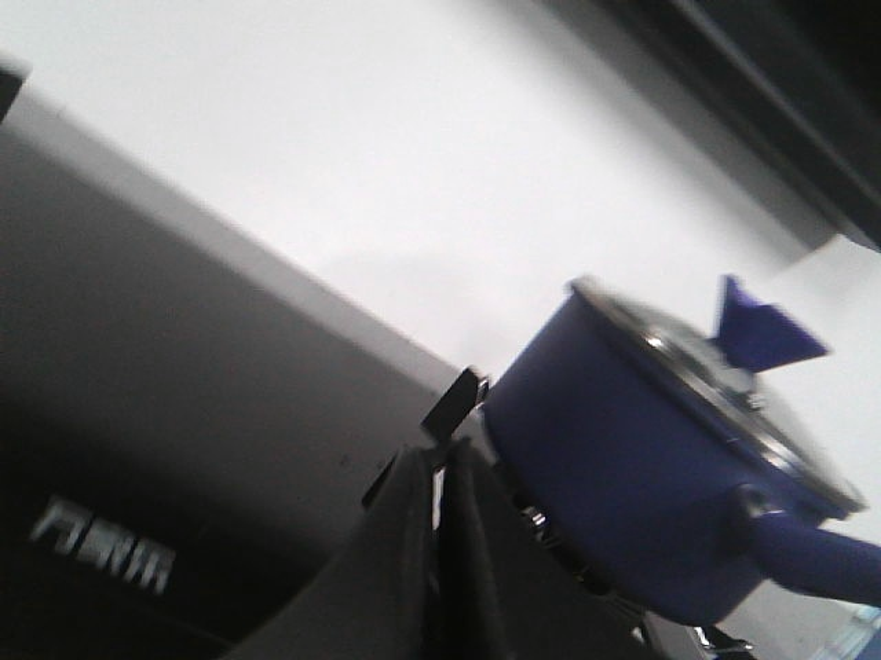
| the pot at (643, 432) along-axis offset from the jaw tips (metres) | 0.156 |
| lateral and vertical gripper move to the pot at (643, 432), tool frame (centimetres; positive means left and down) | (-9.0, 8.3) |
